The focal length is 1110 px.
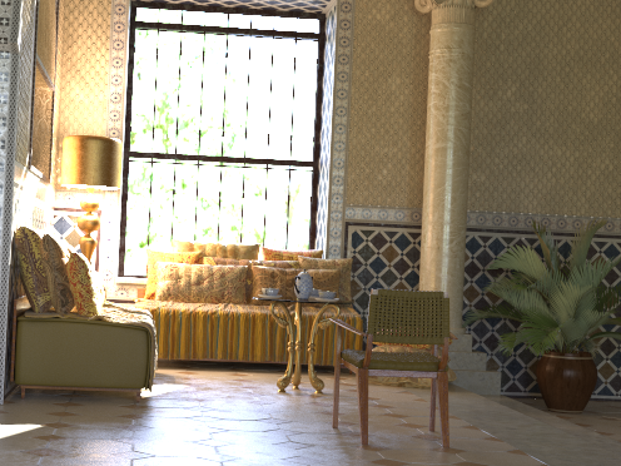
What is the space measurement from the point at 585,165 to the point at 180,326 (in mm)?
6178

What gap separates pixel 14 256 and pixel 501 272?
7525 mm

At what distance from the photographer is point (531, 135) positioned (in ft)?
51.0

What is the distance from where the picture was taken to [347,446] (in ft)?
27.6

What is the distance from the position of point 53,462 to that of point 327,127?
356 inches

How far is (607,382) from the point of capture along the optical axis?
15661 millimetres

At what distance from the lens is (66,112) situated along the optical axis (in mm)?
14606

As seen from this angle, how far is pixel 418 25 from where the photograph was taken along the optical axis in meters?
15.3

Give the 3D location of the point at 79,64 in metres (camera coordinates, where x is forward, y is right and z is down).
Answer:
(14.64, -3.08, -2.24)

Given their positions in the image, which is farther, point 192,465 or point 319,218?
point 319,218

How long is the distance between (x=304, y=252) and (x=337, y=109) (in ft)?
6.56

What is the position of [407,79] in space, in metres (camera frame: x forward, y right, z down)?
(15.31, 1.32, -2.10)

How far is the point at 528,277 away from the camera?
48.3 feet

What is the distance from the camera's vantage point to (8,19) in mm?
9533

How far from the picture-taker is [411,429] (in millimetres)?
9519

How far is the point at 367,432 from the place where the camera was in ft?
28.2

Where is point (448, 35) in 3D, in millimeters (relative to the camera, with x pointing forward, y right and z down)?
(14468, 1776, -2542)

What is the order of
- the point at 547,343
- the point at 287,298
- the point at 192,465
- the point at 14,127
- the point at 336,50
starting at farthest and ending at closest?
1. the point at 336,50
2. the point at 547,343
3. the point at 287,298
4. the point at 14,127
5. the point at 192,465

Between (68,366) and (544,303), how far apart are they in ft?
22.6

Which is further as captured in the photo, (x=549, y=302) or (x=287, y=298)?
(x=549, y=302)

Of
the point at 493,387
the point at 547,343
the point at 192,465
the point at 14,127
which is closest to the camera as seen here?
the point at 192,465

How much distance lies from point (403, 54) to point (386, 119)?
3.05ft

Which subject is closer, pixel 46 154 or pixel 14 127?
pixel 14 127
